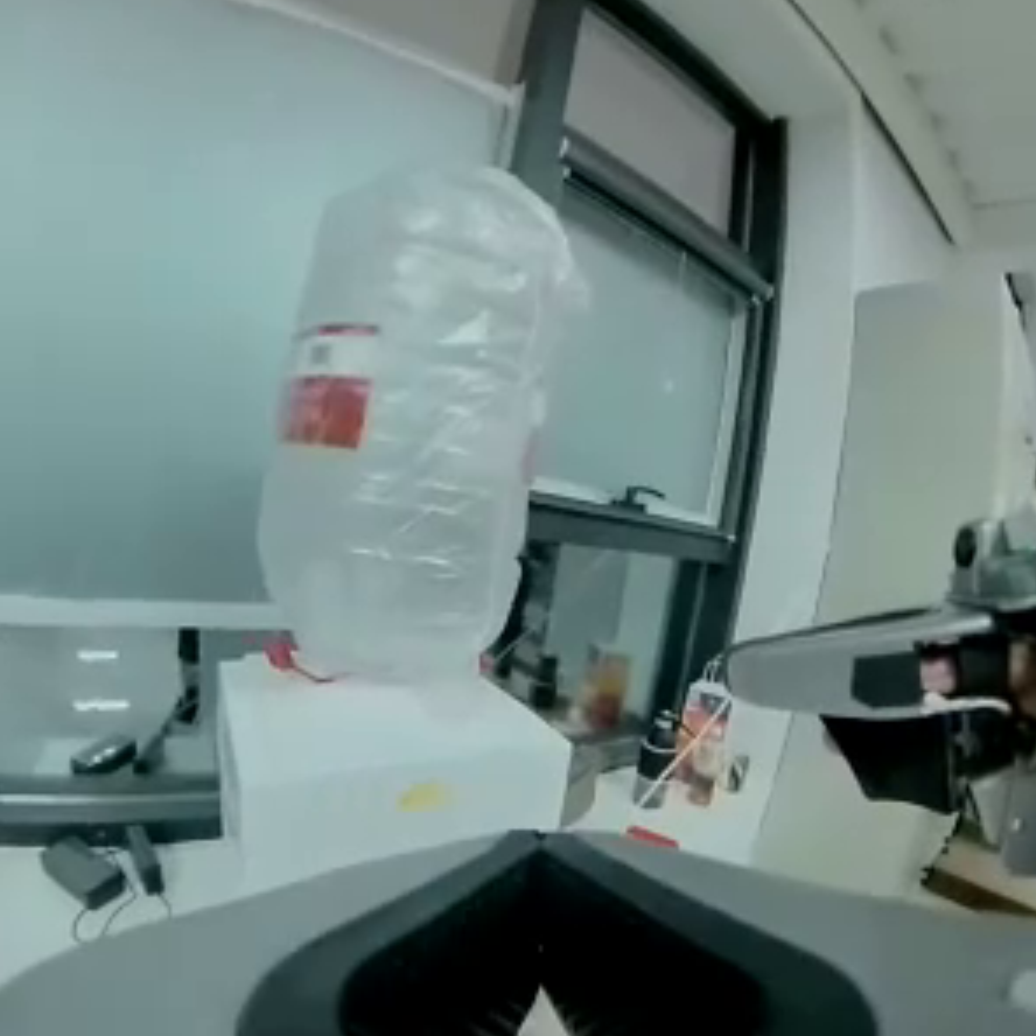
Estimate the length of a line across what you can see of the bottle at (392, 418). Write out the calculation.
Actual size ≈ 21.7 cm
Endpoints: (284, 393), (529, 450)
Apparent size = sqrt((529 - 284)^2 + (450 - 393)^2) = 252 px
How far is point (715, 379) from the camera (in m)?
1.52
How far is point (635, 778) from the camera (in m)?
1.41
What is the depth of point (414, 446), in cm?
39.9
